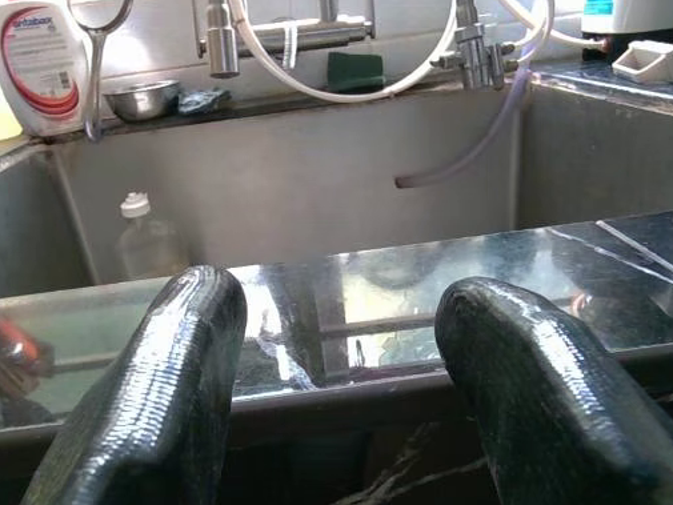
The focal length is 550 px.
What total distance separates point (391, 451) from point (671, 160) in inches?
13.05

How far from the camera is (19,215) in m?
0.487

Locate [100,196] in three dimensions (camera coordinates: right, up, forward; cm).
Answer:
(-26.0, 6.2, 58.4)

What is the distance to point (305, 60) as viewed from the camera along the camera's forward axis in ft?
1.935

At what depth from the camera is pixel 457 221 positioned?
63.1cm

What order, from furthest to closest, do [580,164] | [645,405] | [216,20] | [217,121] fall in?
1. [217,121]
2. [580,164]
3. [216,20]
4. [645,405]

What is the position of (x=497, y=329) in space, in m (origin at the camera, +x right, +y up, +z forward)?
(0.024, -0.012, 0.081)

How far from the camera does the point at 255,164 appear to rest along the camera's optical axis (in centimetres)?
58.6

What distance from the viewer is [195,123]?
1.842ft

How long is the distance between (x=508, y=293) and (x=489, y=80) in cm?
42.5

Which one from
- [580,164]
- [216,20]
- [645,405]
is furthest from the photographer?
[580,164]

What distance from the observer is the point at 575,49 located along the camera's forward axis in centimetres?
56.5

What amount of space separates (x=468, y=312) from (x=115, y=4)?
1.961ft

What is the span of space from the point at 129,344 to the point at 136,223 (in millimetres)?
493

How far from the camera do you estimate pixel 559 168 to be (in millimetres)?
522

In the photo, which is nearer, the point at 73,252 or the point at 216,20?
the point at 216,20

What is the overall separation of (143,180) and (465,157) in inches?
13.89

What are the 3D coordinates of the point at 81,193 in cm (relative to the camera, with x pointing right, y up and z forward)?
(-28.0, 6.4, 58.0)

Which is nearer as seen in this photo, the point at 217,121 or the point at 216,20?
the point at 216,20

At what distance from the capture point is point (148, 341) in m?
0.069

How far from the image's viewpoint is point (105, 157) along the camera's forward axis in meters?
0.568

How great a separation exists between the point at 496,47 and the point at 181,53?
335mm

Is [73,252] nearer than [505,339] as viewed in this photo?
No
